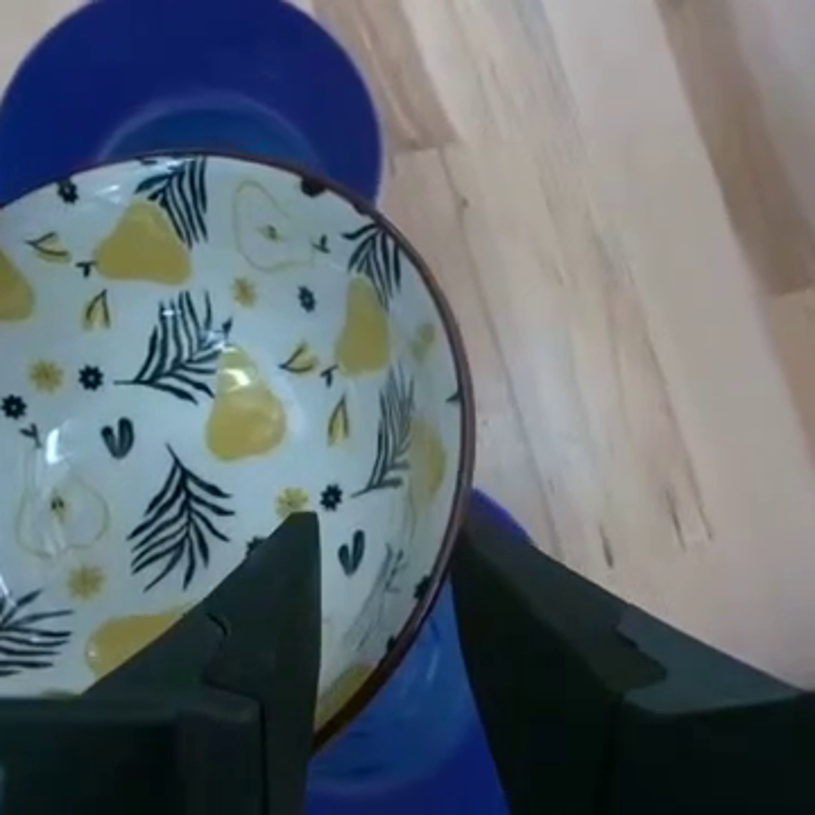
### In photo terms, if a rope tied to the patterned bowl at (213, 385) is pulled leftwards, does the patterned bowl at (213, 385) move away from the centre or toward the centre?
Away from the centre

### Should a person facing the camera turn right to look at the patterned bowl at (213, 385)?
Yes

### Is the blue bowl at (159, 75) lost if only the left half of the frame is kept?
No

